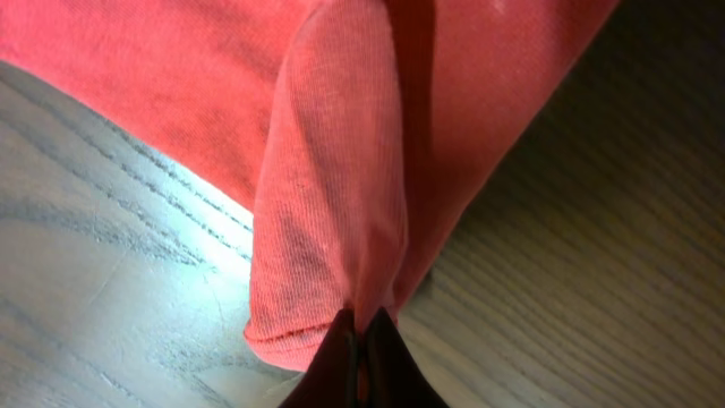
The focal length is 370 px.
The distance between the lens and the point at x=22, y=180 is 4.7 inches.
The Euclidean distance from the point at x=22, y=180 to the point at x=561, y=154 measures 6.6 inches.
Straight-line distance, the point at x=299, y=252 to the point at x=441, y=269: 1.9 inches.
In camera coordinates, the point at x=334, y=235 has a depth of 4.0 inches.
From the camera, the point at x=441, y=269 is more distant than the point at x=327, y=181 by 1.0 inches.
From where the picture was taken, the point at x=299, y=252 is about 4.2 inches away.
